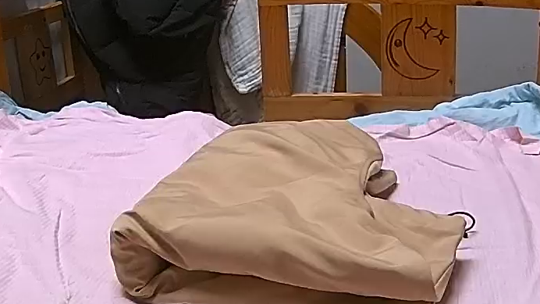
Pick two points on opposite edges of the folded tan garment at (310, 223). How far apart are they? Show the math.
True size ≈ 27.9 cm
Endpoints: (144, 196), (458, 248)
Size in pixels = sqrt((458 - 144)^2 + (248 - 196)^2) = 318 px
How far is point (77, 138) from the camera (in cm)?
80.4
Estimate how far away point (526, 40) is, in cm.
222.2
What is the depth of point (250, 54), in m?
1.25
